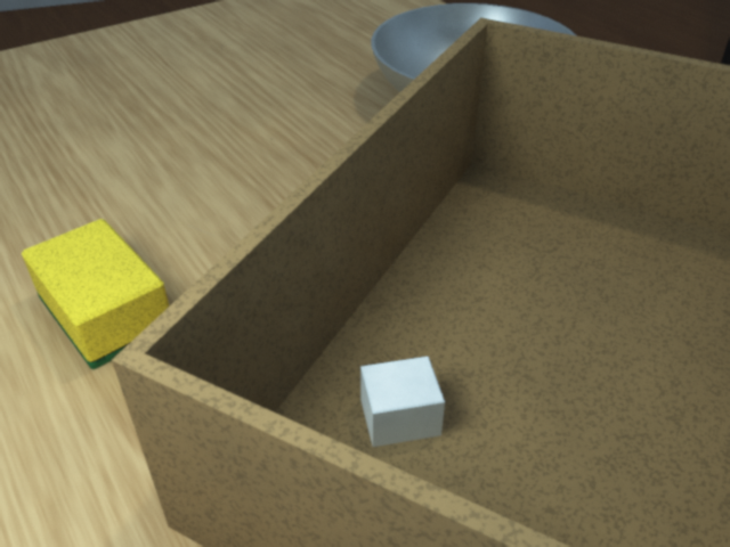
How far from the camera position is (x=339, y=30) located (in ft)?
2.651

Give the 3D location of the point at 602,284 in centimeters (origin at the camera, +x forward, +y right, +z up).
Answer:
(48.1, 15.8, -0.7)

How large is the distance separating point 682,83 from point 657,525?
287 mm

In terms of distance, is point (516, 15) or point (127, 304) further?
point (516, 15)

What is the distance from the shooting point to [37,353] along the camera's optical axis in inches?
17.25

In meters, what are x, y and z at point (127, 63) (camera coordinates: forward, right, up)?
(0.744, -0.245, 0.217)

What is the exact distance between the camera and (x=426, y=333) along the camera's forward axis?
1.466ft

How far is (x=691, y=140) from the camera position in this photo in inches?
19.54

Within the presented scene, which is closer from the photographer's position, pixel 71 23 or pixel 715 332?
pixel 715 332

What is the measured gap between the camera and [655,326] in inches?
17.76

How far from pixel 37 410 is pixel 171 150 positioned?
0.277m

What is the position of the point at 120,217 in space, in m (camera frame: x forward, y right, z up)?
(0.543, -0.184, 0.042)

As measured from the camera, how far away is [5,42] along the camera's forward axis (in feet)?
7.999

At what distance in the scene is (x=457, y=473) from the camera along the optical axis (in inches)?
14.61

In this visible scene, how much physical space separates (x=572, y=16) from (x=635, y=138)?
2319 millimetres

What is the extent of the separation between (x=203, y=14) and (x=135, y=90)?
195mm

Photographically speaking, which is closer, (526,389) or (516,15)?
(526,389)

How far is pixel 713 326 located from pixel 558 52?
212mm

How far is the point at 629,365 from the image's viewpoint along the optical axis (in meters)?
0.427

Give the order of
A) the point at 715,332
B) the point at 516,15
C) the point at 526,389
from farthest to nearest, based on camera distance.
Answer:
the point at 516,15 → the point at 715,332 → the point at 526,389

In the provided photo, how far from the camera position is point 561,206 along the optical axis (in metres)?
0.548

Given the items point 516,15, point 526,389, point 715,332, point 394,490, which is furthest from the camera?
point 516,15

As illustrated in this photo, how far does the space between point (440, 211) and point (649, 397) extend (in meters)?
0.206
